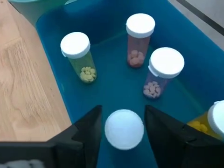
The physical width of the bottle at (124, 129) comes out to 2.5 centimeters.
